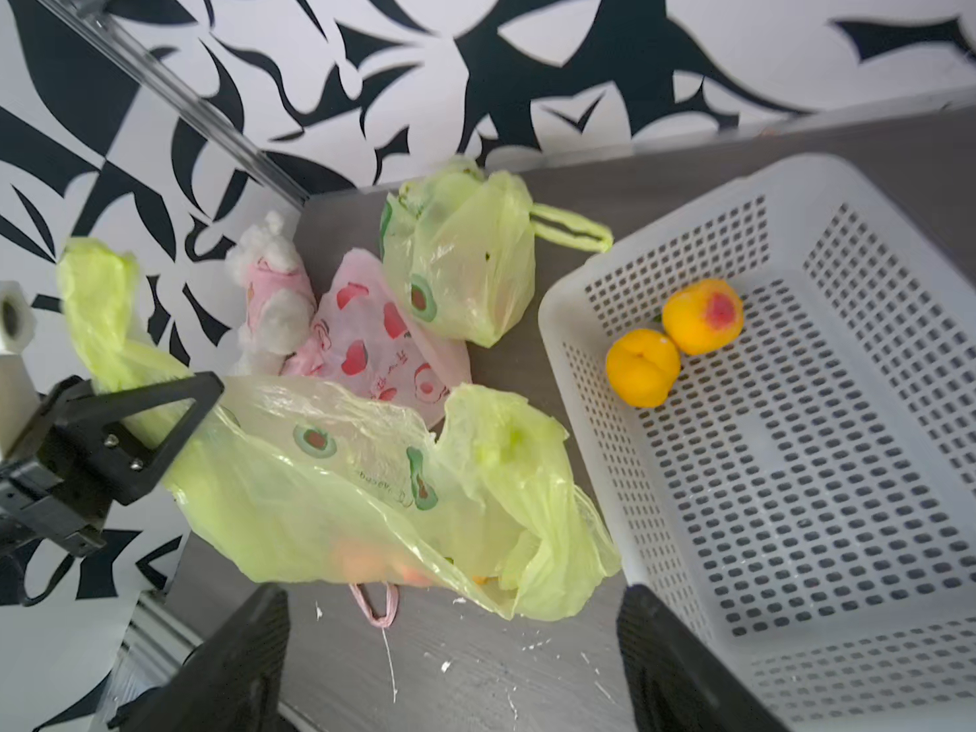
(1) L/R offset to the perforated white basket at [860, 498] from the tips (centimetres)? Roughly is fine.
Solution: Right 31 centimetres.
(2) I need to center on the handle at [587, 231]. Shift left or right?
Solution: Right.
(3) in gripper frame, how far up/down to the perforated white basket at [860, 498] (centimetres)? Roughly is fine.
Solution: Down 16 centimetres.
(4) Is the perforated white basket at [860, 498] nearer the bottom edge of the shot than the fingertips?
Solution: No.
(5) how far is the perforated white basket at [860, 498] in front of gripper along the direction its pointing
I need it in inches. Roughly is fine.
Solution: 8 inches.
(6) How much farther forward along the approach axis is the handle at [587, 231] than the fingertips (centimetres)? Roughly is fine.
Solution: 33 centimetres.
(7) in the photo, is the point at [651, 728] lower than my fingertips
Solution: Yes.
